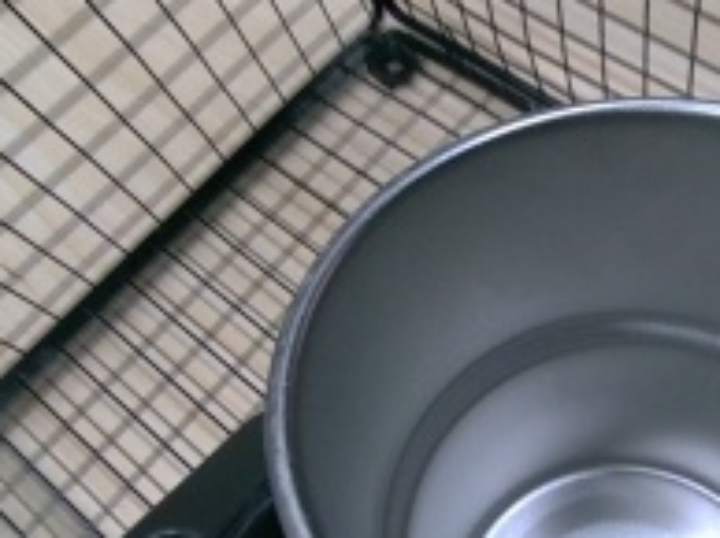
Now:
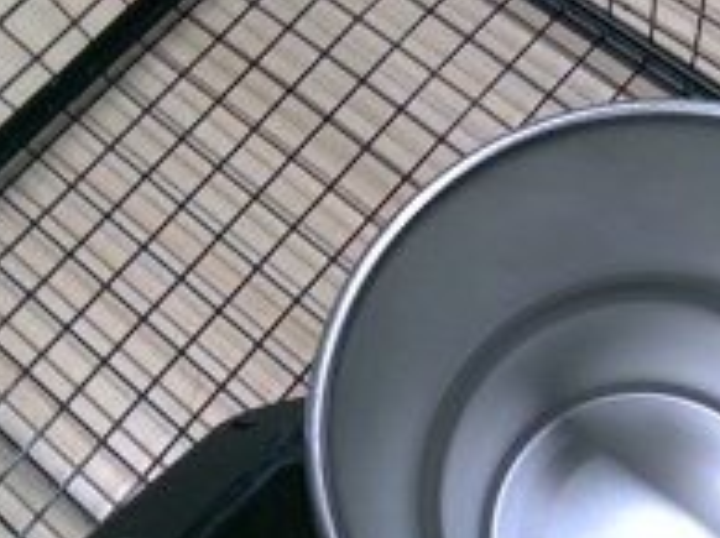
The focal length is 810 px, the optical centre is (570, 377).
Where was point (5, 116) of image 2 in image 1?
[114, 257]
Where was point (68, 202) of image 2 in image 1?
[169, 332]
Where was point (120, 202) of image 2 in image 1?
[214, 331]
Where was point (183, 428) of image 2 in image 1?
hidden
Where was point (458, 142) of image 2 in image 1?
hidden
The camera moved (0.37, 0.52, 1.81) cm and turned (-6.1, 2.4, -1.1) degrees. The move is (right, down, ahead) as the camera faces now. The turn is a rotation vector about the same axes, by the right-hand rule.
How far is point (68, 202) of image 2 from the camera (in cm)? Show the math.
In image 1: (169, 332)
Lens distortion: small
With the camera's turn undone = (169, 332) rotated by (6.1, -2.4, 1.1) degrees = (122, 234)
Parallax in x = 122 − 68 = 54 px
Pixels from centre = 122 − 570 = -448 px
Depth = (focal length × move right − pixels from centre × move ahead) ÷ parallax = (810 × 0.37 − (-448) × 1.81) ÷ 54 = (299.7 − (-810.88)) ÷ 54 = 1110.58 ÷ 54 = 20.6 cm
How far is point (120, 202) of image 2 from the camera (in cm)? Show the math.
In image 1: (214, 331)
Lens distortion: small
With the camera's turn undone = (214, 331) rotated by (6.1, -2.4, 1.1) degrees = (170, 234)
Parallax in x = 170 − 120 = 50 px
Pixels from centre = 170 − 570 = -400 px
Depth = (focal length × move right − pixels from centre × move ahead) ÷ parallax = (810 × 0.37 − (-400) × 1.81) ÷ 50 = (299.7 − (-724)) ÷ 50 = 1023.7 ÷ 50 = 20.5 cm
